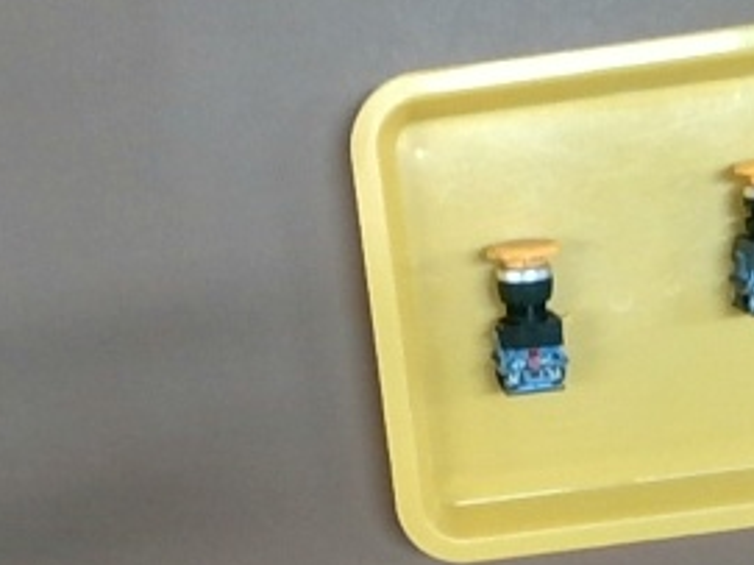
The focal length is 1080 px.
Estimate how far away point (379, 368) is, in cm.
57.6
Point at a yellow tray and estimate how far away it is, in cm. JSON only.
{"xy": [705, 416], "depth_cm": 60.5}
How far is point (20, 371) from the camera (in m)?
0.608
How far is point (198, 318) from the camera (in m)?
0.600
